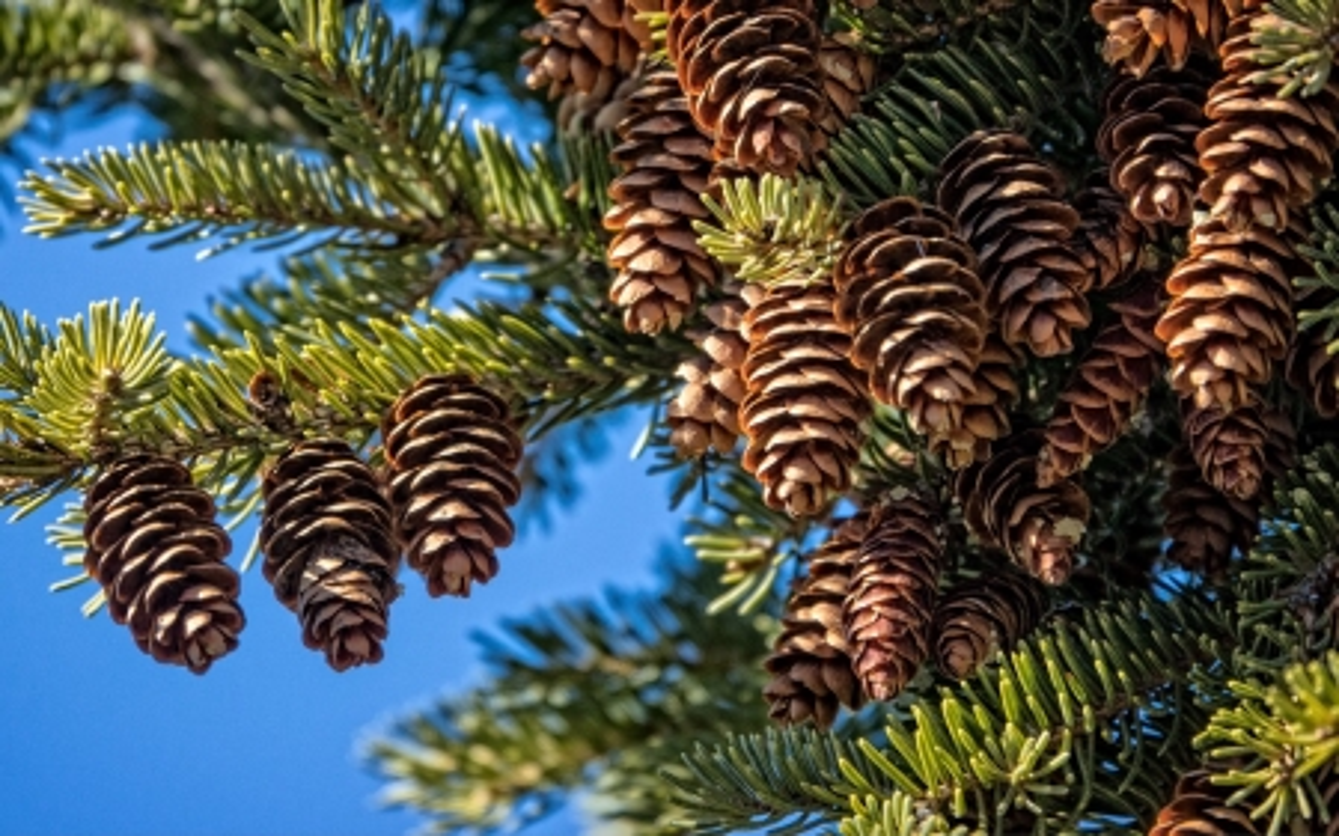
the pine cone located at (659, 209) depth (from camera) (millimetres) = 554
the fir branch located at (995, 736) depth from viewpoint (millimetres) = 523
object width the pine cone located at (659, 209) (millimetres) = 18
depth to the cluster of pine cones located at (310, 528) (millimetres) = 535
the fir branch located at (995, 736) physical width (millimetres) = 31
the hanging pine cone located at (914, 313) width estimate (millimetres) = 25
